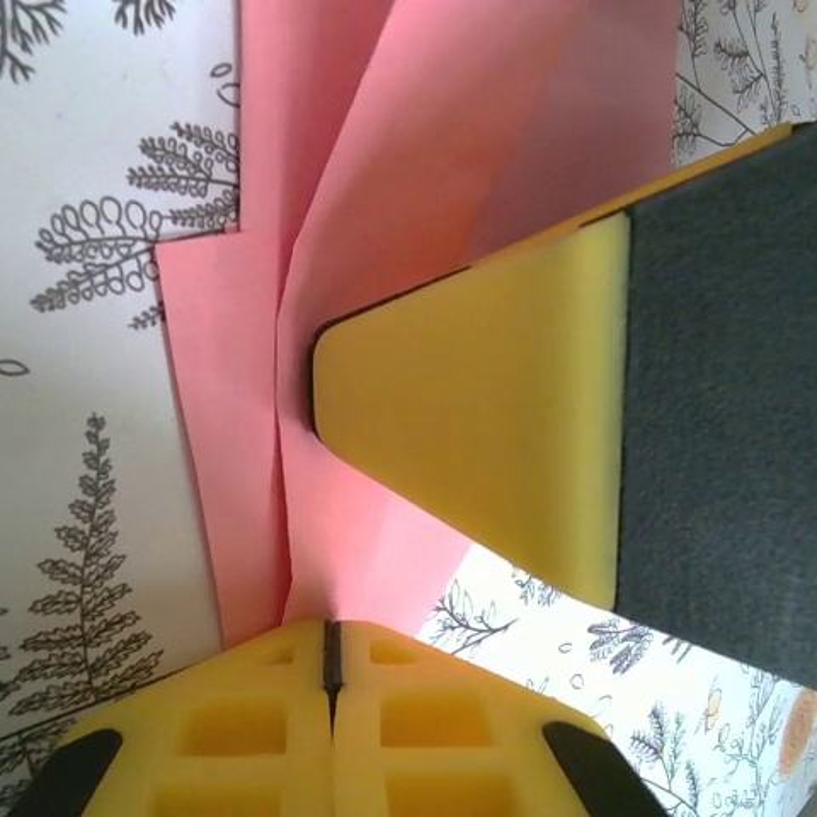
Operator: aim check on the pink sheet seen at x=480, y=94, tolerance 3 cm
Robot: no
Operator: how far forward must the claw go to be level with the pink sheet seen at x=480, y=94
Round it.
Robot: It's 4 cm.
